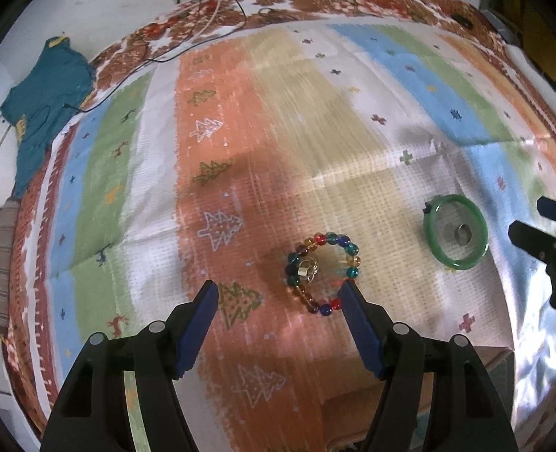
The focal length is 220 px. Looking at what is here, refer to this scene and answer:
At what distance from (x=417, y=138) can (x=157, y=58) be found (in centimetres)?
54.4

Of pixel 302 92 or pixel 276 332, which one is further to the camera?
pixel 302 92

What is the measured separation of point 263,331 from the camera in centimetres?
15.7

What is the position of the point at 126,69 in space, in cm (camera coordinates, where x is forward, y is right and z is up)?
(37.2, -39.3, 40.7)

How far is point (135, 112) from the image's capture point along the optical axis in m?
0.282

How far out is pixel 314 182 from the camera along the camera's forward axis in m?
0.197

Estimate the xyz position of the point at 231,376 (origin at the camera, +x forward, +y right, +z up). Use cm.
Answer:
(14.2, -3.6, -11.6)

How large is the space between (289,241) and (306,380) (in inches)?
4.48

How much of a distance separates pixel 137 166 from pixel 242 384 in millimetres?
266

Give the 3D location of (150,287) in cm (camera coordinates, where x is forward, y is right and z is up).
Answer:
(17.7, -11.8, -5.7)

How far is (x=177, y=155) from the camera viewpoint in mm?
231

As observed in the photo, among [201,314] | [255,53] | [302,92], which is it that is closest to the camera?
[201,314]

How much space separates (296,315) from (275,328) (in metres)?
0.018

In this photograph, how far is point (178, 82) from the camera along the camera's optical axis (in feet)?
0.945

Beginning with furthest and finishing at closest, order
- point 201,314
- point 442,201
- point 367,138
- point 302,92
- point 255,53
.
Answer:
point 255,53
point 302,92
point 367,138
point 442,201
point 201,314

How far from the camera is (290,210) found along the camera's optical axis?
0.630ft

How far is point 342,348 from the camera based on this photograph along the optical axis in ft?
0.487

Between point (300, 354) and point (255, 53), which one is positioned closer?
point (300, 354)

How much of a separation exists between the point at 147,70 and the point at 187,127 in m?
0.292

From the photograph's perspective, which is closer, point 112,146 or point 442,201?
point 442,201

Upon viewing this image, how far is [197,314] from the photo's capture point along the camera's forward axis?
8.3 cm

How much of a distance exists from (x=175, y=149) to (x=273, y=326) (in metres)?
0.219

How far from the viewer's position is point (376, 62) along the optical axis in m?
0.259
